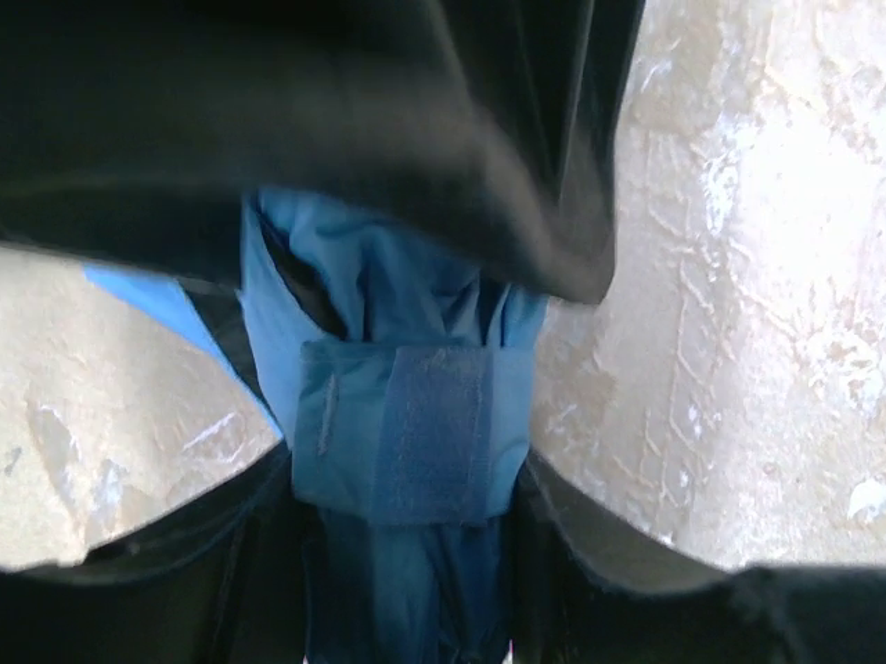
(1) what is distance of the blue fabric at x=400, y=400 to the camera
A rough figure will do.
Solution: 10 cm
